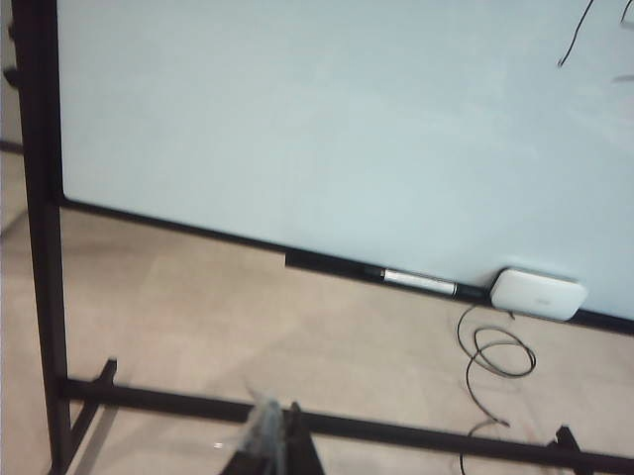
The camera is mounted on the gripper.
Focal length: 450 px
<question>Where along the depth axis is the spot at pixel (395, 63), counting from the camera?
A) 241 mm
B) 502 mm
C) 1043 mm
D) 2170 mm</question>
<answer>B)</answer>
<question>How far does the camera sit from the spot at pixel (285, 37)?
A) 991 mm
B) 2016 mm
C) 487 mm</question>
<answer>C)</answer>
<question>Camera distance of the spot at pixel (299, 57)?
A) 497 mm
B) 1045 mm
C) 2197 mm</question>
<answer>A)</answer>
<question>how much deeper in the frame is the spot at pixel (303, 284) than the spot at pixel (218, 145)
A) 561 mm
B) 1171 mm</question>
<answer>B)</answer>
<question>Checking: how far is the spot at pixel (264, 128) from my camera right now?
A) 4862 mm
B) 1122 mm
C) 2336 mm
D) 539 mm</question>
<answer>D)</answer>
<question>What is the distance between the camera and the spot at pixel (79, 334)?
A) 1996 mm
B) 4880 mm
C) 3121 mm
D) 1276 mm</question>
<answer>D)</answer>
